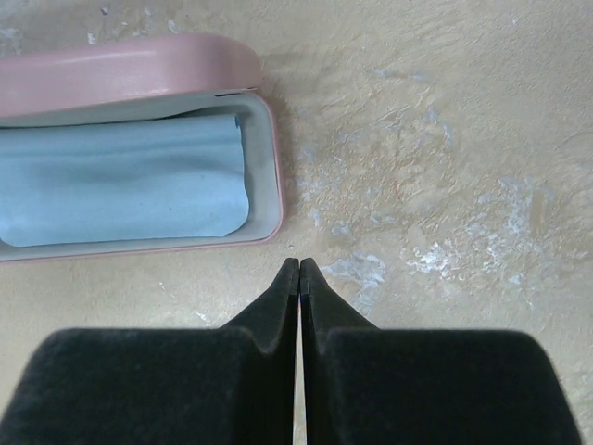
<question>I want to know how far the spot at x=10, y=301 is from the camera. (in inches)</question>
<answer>approx. 8.1 in</answer>
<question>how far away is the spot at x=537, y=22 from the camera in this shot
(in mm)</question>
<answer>approx. 154 mm</answer>
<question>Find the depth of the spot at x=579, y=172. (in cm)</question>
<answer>approx. 16.7 cm</answer>
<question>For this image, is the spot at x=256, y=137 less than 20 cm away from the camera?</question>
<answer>yes</answer>
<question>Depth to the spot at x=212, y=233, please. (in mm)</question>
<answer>approx. 184 mm</answer>
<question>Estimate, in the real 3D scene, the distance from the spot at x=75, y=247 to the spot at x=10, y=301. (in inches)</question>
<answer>approx. 2.4 in</answer>
